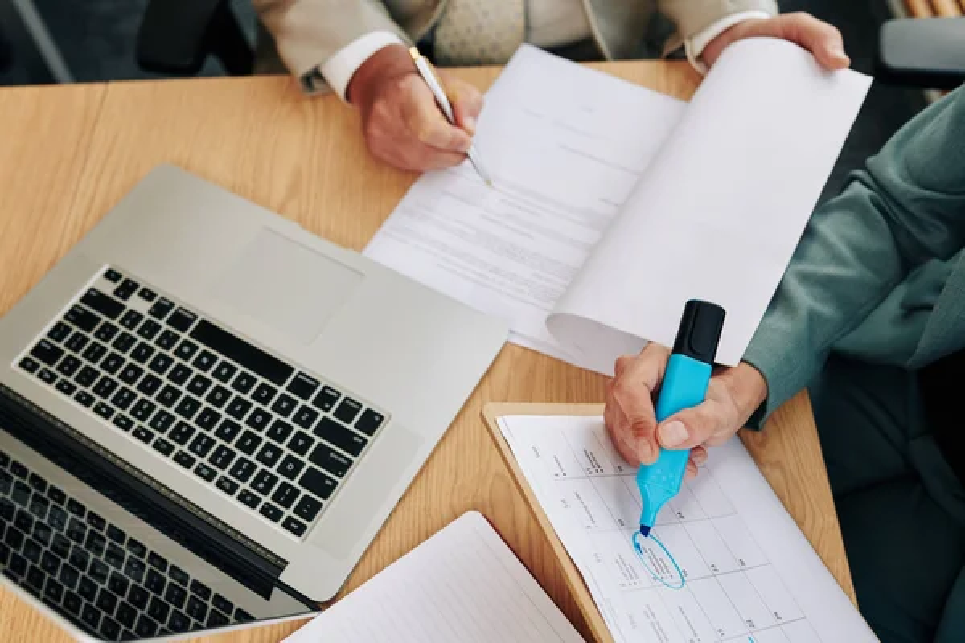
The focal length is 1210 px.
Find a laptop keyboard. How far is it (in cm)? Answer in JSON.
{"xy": [205, 401], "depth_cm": 84.2}
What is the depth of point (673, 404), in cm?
77.9
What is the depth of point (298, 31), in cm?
99.2
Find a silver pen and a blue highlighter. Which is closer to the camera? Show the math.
Silver pen: pixel (444, 105), depth ~ 94.3 cm
Blue highlighter: pixel (677, 399), depth ~ 77.7 cm
Compare the depths: 77.7 < 94.3
Closer: blue highlighter
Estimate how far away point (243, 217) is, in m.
0.932
